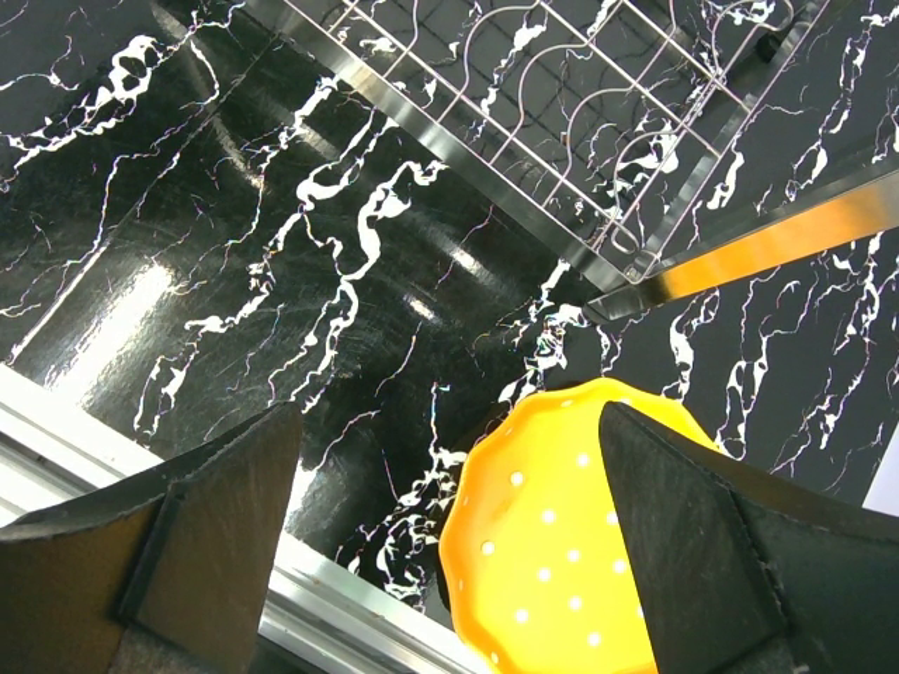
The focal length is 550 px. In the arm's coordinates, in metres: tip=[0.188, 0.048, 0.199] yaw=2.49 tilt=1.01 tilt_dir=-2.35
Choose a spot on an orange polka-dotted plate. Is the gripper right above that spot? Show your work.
Orange polka-dotted plate: pixel (576, 549)
Going straight down, the gripper lands at: (393, 413)
Gap right in the image ≈ 0.113 m
Gap up in the image ≈ -0.085 m
Image right, in the arm's axes = (cos(yaw), sin(yaw)) = (cos(2.49), sin(2.49)) = (-0.795, 0.606)
Image up, in the arm's axes = (-sin(yaw), cos(yaw)) = (-0.606, -0.795)
Move = gap right × image right + gap up × image up = 0.113 × (-0.795, 0.606) + (-0.085) × (-0.606, -0.795) = (-0.038, 0.136) m
New position = tip + move = (0.188, 0.048) + (-0.038, 0.136) = (0.150, 0.184) m
Distance to move = √((-0.038)² + 0.136²) = 0.141 m
Lined up (within 0.02 m)? 0.141 ≥ 0.02, so no
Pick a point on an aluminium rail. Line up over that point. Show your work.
Aluminium rail: pixel (337, 619)
Going straight down, the gripper lands at: (393, 413)
Gap right in the image ≈ -0.032 m
Gap up in the image ≈ -0.121 m
Image right, in the arm's axes = (cos(yaw), sin(yaw)) = (cos(2.49), sin(2.49)) = (-0.795, 0.606)
Image up, in the arm's axes = (-sin(yaw), cos(yaw)) = (-0.606, -0.795)
Move = gap right × image right + gap up × image up = -0.032 × (-0.795, 0.606) + (-0.121) × (-0.606, -0.795) = (0.099, 0.077) m
New position = tip + move = (0.188, 0.048) + (0.099, 0.077) = (0.287, 0.125) m
Distance to move = √(0.099² + 0.077²) = 0.125 m
Already lined up (within 0.02 m)? 0.125 ≥ 0.02, so no
